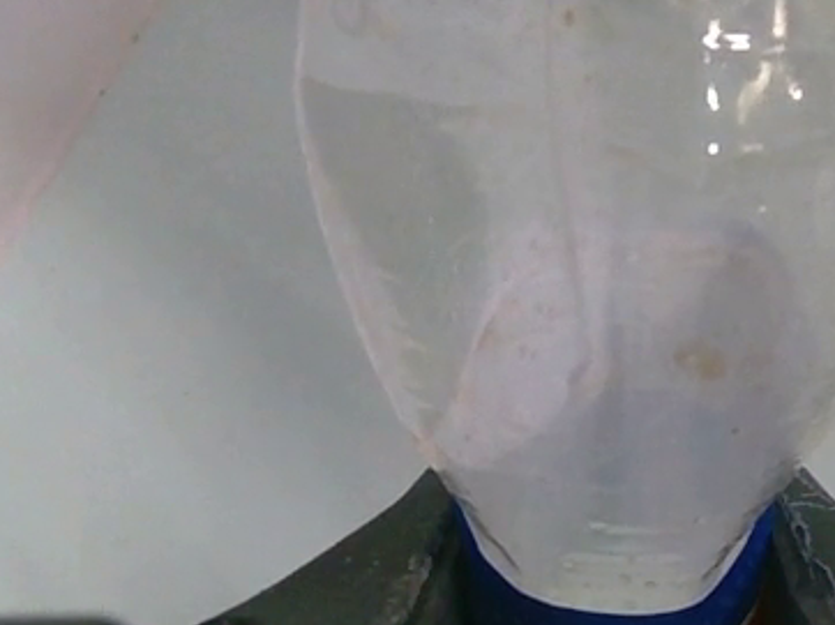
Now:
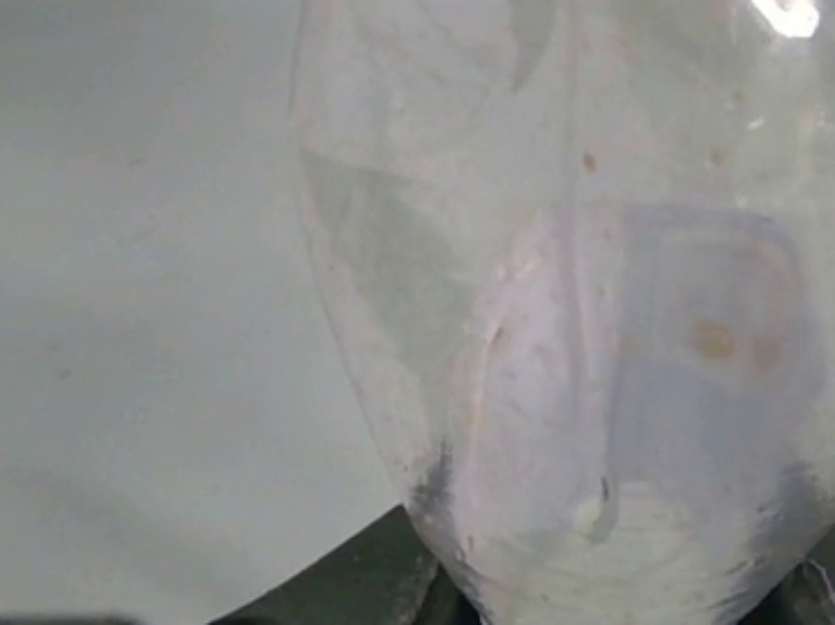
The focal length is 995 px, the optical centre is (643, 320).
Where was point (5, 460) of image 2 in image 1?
[321, 248]
